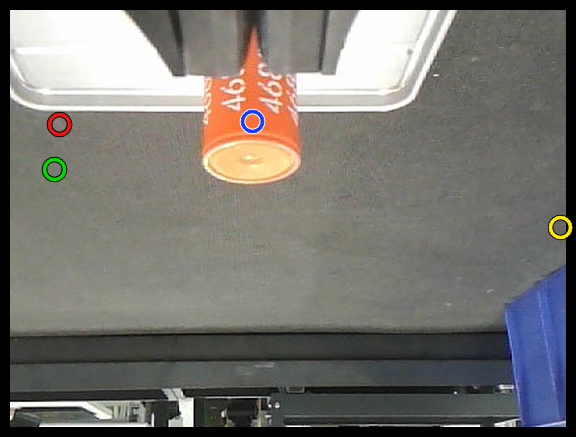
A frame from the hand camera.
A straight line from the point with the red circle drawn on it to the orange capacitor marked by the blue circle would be 19.2 cm long.
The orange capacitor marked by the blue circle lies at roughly 28.4 cm from the camera.
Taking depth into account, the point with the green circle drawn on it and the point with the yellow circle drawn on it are 45.1 cm apart.
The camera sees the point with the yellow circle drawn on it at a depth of 62.2 cm.
